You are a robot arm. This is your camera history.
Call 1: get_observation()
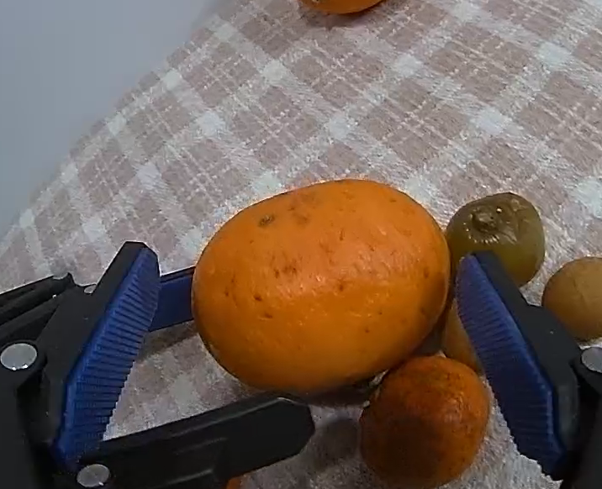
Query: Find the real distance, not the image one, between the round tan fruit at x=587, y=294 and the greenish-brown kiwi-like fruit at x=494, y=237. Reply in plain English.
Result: It's about 3.3 cm.
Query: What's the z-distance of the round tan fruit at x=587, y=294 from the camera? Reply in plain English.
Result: Around 13.2 cm.
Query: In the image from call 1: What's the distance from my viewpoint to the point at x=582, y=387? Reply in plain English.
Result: About 7.3 cm from the camera.
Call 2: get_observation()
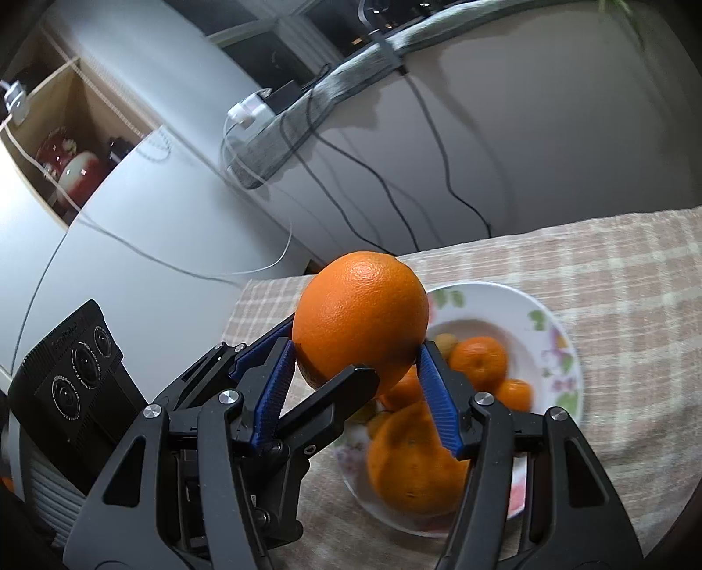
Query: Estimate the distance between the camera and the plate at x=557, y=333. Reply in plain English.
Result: About 12.5 cm.
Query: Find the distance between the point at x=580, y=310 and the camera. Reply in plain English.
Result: Somewhere near 14.5 cm.
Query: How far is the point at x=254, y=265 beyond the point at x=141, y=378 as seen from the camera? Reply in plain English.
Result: 23.0 cm.
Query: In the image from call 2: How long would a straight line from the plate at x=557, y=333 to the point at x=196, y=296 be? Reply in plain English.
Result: ~56.4 cm
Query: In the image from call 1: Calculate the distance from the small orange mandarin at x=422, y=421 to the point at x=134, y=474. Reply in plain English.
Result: I get 7.0 cm.
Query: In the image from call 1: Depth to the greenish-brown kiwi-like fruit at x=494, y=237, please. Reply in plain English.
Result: Its depth is about 14.2 cm.
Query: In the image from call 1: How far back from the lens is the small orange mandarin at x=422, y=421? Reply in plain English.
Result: 12.5 cm or so.
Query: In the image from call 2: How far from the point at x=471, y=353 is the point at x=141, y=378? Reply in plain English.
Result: 53.4 cm or so.
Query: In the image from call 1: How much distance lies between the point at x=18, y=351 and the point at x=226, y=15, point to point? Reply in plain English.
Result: Straight line: 24.1 cm.
